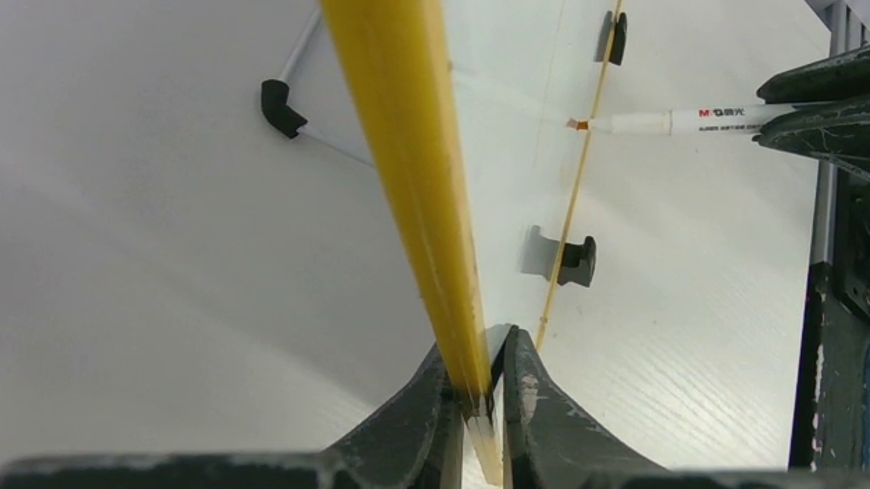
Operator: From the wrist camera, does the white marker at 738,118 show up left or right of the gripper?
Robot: Right.
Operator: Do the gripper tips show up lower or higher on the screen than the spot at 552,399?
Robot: Higher.
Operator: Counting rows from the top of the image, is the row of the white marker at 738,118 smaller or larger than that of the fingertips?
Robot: Smaller.
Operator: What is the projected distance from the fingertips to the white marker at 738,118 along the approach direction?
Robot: Approx. 9.1 cm.
